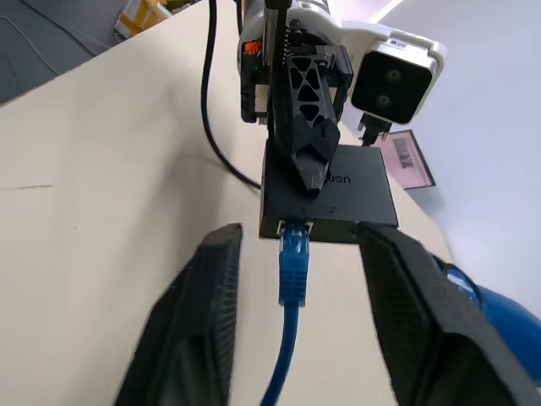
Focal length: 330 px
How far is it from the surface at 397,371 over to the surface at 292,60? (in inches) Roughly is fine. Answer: 5 inches
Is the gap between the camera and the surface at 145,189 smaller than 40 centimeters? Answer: yes
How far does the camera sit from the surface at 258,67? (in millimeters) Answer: 174 millimeters
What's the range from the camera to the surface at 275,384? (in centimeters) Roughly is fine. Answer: 11 centimeters
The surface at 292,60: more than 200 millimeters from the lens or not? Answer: no
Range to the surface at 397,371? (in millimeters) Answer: 69 millimeters
